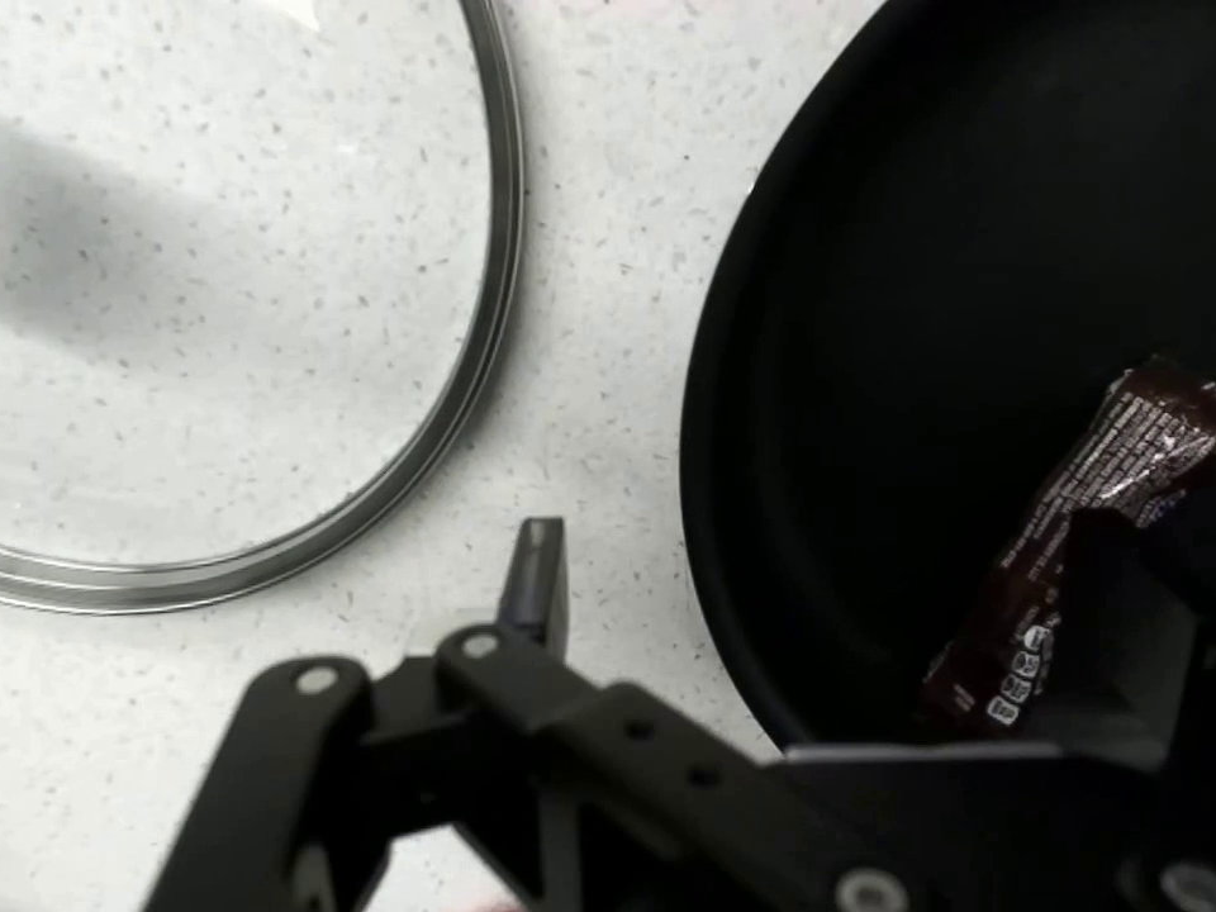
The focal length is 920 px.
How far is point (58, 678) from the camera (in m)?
0.322
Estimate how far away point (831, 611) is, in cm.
28.3
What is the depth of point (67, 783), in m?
0.340
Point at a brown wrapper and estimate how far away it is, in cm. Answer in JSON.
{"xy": [1171, 416], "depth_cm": 23.0}
